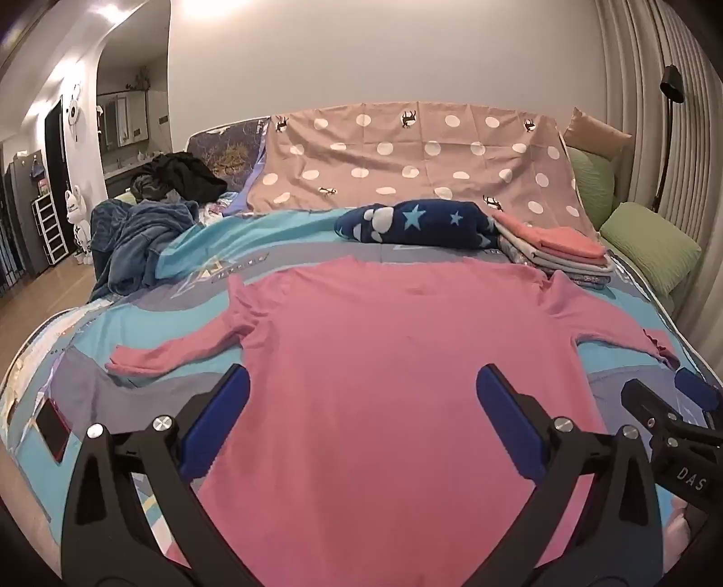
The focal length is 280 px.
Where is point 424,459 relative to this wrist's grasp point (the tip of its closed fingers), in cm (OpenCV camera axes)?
(4.9, 10.0, 5.1)

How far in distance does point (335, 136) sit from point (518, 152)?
810 mm

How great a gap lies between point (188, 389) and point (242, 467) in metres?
0.14

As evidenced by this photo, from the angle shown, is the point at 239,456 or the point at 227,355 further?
the point at 227,355

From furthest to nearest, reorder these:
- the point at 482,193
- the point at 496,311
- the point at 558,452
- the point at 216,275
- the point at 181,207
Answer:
the point at 482,193
the point at 181,207
the point at 216,275
the point at 496,311
the point at 558,452

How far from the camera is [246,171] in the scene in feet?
3.72

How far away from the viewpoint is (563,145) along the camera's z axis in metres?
0.94

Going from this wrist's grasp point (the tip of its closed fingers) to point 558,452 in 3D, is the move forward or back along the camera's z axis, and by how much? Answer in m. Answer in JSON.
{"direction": "back", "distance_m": 0.080}

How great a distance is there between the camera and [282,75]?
1093 millimetres

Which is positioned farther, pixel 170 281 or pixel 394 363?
pixel 170 281

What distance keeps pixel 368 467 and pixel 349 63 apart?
1.50 meters

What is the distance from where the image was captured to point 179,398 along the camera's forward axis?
0.25m

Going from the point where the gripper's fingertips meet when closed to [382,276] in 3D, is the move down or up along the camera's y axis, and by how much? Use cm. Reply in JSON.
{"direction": "up", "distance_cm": 4.9}

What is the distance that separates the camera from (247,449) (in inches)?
7.43

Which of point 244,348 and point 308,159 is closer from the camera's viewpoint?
point 244,348

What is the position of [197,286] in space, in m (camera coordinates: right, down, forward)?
(-0.407, 0.001, 0.605)

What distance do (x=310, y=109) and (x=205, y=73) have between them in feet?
2.65

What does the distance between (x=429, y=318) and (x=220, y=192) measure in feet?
3.55

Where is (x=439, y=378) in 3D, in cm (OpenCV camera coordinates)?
(7.7, 8.9, 25.2)

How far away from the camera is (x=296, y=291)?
0.39 metres

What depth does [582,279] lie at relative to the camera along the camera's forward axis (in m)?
0.39

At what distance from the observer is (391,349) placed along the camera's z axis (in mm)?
289

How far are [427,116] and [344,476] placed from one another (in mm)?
1297

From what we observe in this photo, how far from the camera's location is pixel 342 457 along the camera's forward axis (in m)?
0.19

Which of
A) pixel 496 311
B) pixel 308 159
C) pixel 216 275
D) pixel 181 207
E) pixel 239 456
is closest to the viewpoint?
pixel 239 456

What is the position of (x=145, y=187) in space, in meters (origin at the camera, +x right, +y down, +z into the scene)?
(-0.948, -0.436, 0.889)

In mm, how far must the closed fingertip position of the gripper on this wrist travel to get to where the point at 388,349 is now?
164
